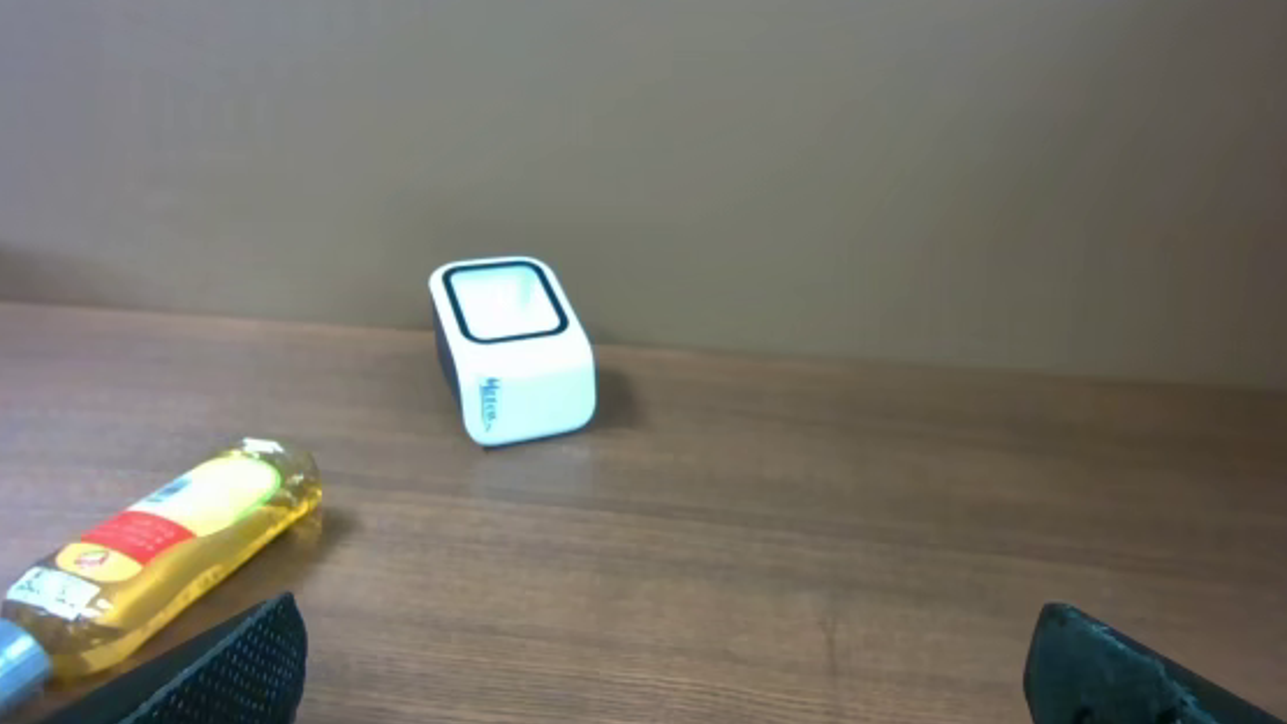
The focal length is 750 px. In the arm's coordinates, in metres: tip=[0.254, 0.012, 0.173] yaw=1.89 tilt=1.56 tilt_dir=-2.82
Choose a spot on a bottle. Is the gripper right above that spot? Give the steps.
Bottle: at (100, 595)
Spot straight below the gripper: below the image
Gap right in the image ≈ -0.219 m
Gap up in the image ≈ 0.159 m
Image right, in the arm's axes = (cos(yaw), sin(yaw)) = (cos(1.89), sin(1.89)) = (-0.314, 0.949)
Image up, in the arm's axes = (-sin(yaw), cos(yaw)) = (-0.949, -0.314)
Move = gap right · image right + gap up · image up = -0.219 · (-0.314, 0.949) + 0.159 · (-0.949, -0.314) = (-0.082, -0.258) m
Target = tip + move = (0.254, 0.012) + (-0.082, -0.258) = (0.172, -0.246) m
Distance to move = √((-0.082)² + (-0.258)²) = 0.271 m
Lined up (within 0.02 m)? 0.271 ≥ 0.02, so no
